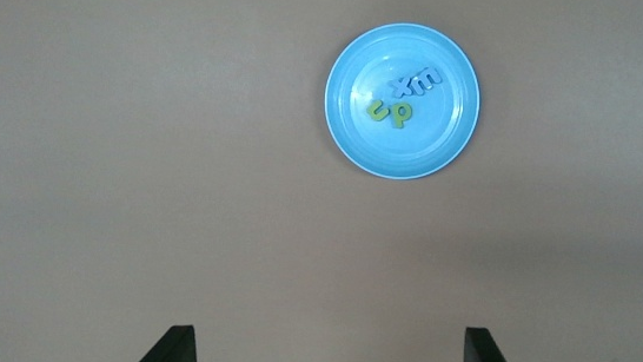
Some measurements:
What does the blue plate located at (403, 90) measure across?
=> 0.200 meters
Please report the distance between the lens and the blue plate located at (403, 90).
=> 0.604 meters
